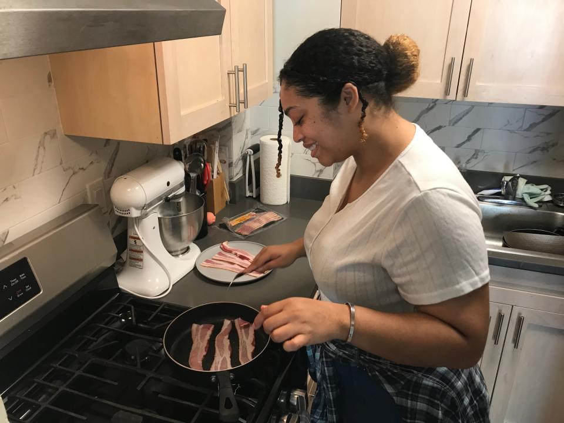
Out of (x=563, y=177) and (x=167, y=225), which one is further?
(x=563, y=177)

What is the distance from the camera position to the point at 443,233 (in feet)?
2.71

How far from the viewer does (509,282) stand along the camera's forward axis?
1664 mm

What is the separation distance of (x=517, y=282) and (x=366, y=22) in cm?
111

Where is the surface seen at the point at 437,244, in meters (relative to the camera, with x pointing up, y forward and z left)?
(-0.06, 0.83, -0.29)

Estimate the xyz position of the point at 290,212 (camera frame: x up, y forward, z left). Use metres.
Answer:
(-0.01, 2.01, -0.04)

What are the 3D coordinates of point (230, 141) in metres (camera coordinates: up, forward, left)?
(0.30, 1.94, 0.22)

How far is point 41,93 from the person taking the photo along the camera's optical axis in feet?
3.81

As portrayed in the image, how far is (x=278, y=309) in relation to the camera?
0.95 metres

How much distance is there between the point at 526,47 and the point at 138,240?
4.69 feet

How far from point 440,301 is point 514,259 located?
93cm

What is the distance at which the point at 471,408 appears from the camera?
1108 millimetres

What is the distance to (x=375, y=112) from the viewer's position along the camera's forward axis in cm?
95

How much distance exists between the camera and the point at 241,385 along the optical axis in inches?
41.3

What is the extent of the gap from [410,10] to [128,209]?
118cm

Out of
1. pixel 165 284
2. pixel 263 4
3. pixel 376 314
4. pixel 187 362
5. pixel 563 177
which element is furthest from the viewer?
pixel 563 177

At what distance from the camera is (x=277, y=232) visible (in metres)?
1.82

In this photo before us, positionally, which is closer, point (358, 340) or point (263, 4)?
point (358, 340)

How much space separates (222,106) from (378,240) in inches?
30.0

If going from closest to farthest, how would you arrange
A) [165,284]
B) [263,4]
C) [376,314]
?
[376,314]
[165,284]
[263,4]

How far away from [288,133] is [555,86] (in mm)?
1079

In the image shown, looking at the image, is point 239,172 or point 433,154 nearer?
point 433,154

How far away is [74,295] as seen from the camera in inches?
47.4
